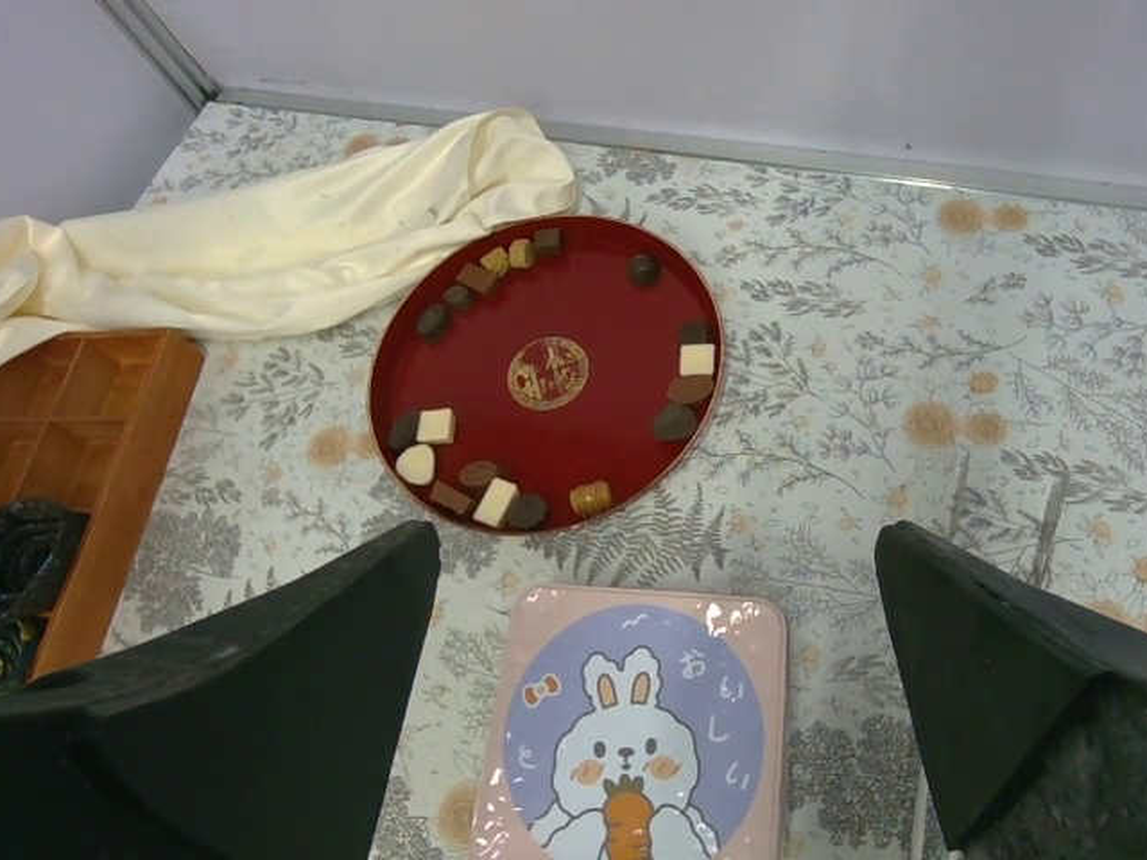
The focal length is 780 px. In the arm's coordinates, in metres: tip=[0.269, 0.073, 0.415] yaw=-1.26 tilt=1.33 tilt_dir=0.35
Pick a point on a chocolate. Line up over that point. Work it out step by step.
Chocolate: pixel (678, 420)
Where the gripper would land: (759, 725)
Gap right in the picture ≈ -0.051 m
Gap up in the picture ≈ 0.226 m
Picture right, in the arm's axes = (cos(yaw), sin(yaw)) = (cos(-1.26), sin(-1.26)) = (0.306, -0.952)
Picture up, in the arm's axes = (-sin(yaw), cos(yaw)) = (0.952, 0.306)
Move = gap right × picture right + gap up × picture up = -0.051 × (0.306, -0.952) + 0.226 × (0.952, 0.306) = (0.200, 0.118) m
Goal = tip + move = (0.269, 0.073) + (0.200, 0.118) = (0.469, 0.191) m
Distance to move = √(0.200² + 0.118²) = 0.232 m
Lined up before the move (within 0.02 m)? 0.232 ≥ 0.02, so no
